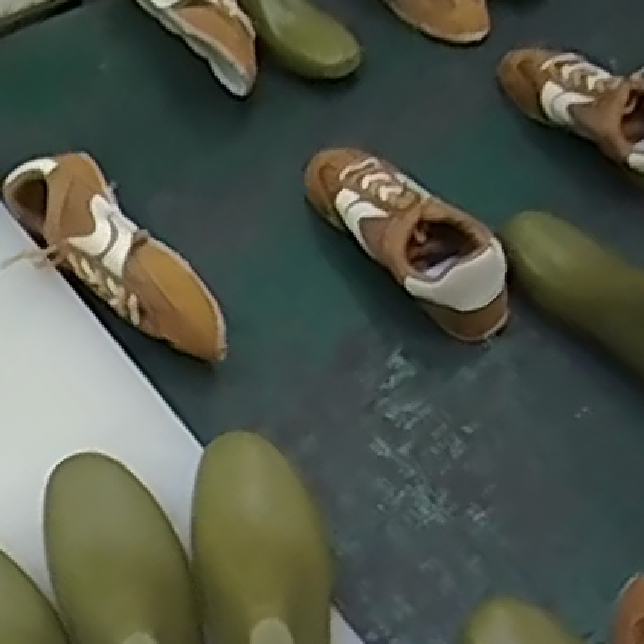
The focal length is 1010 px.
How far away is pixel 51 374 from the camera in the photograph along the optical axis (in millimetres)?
709

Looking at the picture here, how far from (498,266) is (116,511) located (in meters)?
0.36

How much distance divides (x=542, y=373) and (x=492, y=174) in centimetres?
26.7

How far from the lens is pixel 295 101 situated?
3.286 ft

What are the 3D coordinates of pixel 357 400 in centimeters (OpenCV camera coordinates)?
(2.7, 6.0, 77.3)

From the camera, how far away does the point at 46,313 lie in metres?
0.74

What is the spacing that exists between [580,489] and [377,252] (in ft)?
0.79

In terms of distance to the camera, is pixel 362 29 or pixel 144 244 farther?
pixel 362 29

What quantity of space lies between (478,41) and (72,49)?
408 millimetres

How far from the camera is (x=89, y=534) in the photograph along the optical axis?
576 millimetres

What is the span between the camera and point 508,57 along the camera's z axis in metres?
1.01

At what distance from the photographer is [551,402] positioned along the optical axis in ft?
2.54

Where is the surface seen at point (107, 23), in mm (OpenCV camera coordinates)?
(-223, -306, 1077)

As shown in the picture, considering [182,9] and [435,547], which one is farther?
[182,9]

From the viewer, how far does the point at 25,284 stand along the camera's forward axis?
757mm

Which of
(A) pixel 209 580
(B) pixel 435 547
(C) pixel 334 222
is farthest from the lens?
(C) pixel 334 222

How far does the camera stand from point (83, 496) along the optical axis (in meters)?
0.60

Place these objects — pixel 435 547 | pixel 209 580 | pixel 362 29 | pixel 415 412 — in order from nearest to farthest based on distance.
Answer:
pixel 209 580, pixel 435 547, pixel 415 412, pixel 362 29

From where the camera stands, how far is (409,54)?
1.05 meters

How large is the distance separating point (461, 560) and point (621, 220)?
405mm

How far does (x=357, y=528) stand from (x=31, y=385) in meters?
0.25

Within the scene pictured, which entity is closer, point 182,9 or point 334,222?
point 334,222

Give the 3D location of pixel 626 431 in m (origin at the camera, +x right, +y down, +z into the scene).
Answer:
(0.226, 0.082, 0.765)
